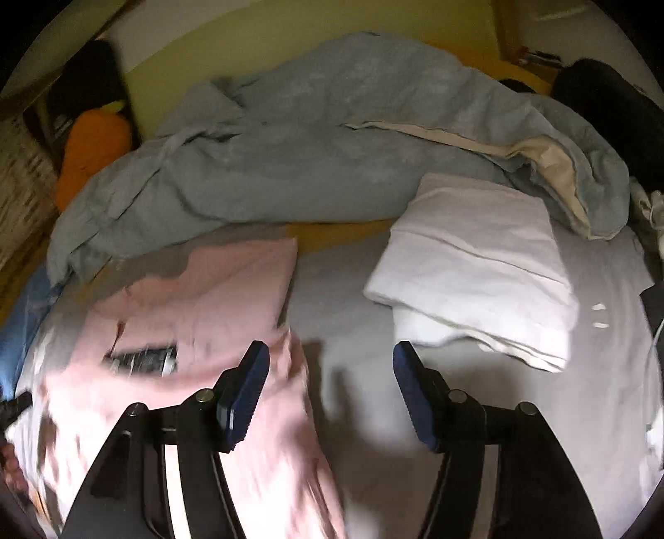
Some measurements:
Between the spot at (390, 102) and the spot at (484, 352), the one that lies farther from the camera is the spot at (390, 102).
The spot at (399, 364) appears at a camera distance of 0.109 m.
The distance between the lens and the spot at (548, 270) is 0.155 m.
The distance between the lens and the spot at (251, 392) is 0.085 m.
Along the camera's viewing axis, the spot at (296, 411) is 0.153 m out.
